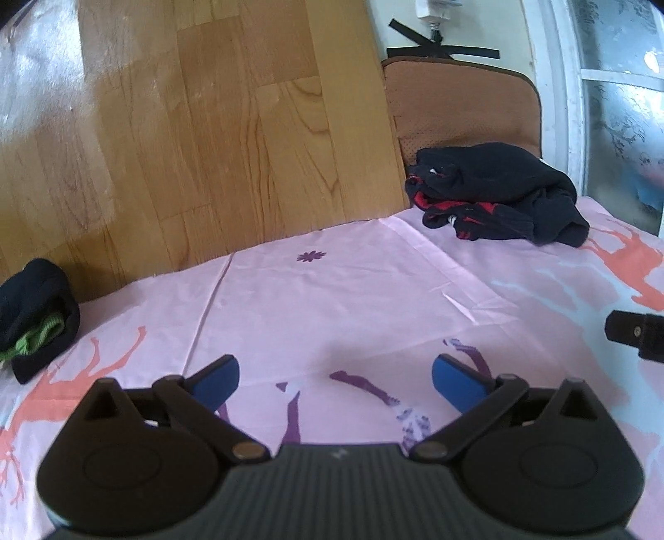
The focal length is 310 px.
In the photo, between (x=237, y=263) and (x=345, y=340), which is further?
(x=237, y=263)

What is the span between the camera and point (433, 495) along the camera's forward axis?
0.044 meters

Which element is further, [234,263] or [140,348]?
[234,263]

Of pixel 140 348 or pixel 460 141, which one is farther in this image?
pixel 460 141

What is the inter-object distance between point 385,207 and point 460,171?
0.152 meters

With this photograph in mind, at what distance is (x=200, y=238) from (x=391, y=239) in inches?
10.22

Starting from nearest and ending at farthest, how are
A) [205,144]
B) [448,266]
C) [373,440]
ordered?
[373,440] < [448,266] < [205,144]

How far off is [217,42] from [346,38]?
17.3 cm

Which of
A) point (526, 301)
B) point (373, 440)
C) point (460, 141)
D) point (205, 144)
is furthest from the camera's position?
point (460, 141)

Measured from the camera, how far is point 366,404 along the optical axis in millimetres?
156

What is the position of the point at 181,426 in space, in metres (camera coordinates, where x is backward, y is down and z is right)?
(-0.068, 0.038, -0.041)

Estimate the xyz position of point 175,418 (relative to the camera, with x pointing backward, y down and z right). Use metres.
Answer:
(-0.070, 0.037, -0.044)

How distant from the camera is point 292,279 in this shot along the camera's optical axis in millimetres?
300

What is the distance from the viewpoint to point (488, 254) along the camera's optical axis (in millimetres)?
275

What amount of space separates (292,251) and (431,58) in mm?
356

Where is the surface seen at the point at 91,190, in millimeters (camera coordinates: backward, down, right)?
(-313, -128, -345)

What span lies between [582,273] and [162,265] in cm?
51.2

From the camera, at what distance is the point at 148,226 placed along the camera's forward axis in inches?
14.62

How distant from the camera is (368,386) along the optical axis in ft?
0.546

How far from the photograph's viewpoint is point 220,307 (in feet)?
0.894

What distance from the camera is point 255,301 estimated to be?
27.1cm

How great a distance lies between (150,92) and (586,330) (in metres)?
0.518

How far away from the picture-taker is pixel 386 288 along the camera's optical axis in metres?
0.256
